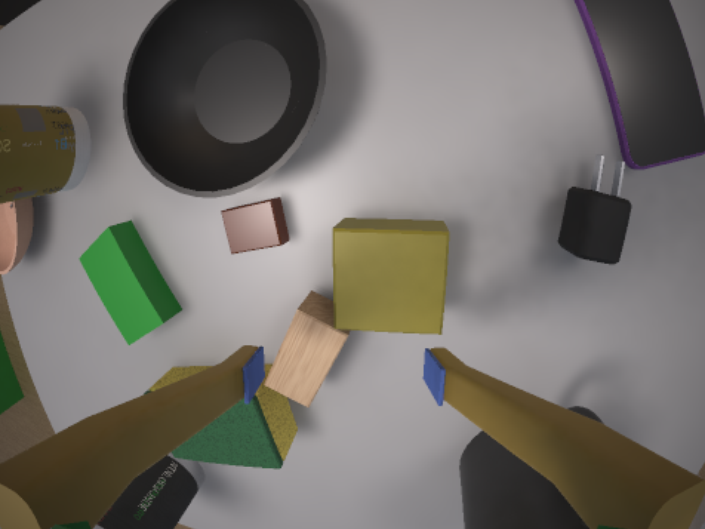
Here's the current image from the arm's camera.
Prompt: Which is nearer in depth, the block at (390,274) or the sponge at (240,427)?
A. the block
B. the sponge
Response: A

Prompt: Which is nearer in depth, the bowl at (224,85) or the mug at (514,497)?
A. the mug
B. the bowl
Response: A

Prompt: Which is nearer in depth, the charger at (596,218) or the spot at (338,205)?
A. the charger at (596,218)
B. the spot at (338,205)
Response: A

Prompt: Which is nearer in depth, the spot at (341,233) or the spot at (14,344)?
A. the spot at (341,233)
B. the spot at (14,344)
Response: A

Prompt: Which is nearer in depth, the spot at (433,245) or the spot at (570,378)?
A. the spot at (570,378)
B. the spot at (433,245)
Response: B

